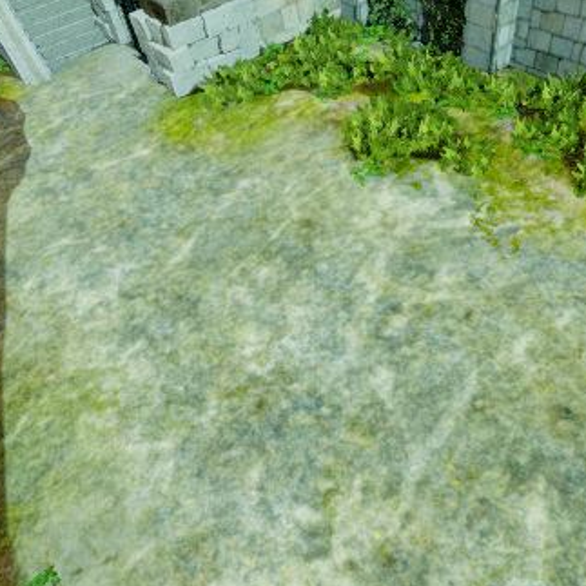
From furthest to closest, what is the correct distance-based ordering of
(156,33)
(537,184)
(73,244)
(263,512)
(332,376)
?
(156,33) → (73,244) → (537,184) → (332,376) → (263,512)

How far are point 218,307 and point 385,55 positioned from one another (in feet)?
19.2

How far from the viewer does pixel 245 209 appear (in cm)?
881

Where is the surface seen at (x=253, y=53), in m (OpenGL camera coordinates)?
(-0.82, 5.01, -11.67)

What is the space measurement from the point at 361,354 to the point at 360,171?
316 centimetres

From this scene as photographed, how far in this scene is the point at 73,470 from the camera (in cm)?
624

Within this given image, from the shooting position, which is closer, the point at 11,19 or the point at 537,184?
the point at 537,184

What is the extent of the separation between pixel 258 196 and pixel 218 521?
16.2 feet

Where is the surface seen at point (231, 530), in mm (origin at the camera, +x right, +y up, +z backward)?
(-563, -2145, -5517)

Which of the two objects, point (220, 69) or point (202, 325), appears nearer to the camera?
point (202, 325)

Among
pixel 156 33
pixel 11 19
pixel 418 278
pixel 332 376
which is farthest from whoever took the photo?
pixel 11 19

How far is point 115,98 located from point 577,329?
33.6 feet

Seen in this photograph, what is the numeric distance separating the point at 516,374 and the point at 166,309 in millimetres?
4311

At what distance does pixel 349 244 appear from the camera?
775cm

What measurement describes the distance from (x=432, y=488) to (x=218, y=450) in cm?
217

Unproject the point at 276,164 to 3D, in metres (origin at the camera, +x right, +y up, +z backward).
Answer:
(-0.27, 2.15, -9.40)

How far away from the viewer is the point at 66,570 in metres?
5.56

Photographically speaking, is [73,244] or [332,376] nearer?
[332,376]

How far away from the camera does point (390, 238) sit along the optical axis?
7.54 m

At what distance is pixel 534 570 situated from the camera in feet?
15.1

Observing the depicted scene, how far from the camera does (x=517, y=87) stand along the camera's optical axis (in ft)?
29.5

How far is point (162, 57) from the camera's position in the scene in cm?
1093

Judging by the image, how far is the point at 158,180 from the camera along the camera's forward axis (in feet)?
32.0
